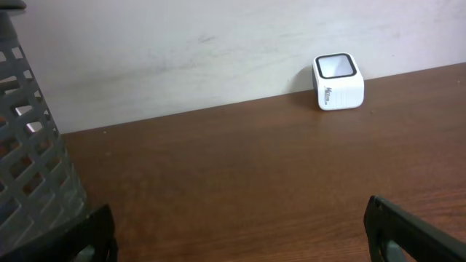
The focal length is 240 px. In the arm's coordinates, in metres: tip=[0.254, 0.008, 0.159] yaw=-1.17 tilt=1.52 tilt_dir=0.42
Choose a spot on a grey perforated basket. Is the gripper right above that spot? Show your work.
Grey perforated basket: at (42, 193)
Where the gripper would land: below the image
Error right in the image ≈ -0.213 m
Error up in the image ≈ 0.112 m
Image right, in the arm's axes = (cos(yaw), sin(yaw)) = (cos(-1.17), sin(-1.17)) = (0.390, -0.921)
Image up, in the arm's axes = (-sin(yaw), cos(yaw)) = (0.921, 0.390)
Move = error right · image right + error up · image up = -0.213 · (0.390, -0.921) + 0.112 · (0.921, 0.390) = (0.020, 0.240) m
Goal = tip + move = (0.254, 0.008) + (0.020, 0.240) = (0.274, 0.248) m
Distance to move = √(0.020² + 0.240²) = 0.241 m
Lined up (within 0.02 m)? 0.241 ≥ 0.02, so no
